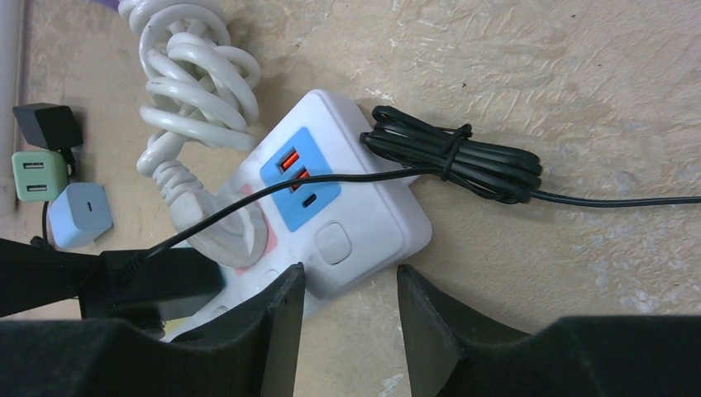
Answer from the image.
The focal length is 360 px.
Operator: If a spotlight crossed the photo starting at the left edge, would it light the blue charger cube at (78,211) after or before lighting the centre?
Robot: before
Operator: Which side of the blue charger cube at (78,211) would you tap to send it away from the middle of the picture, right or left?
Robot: right
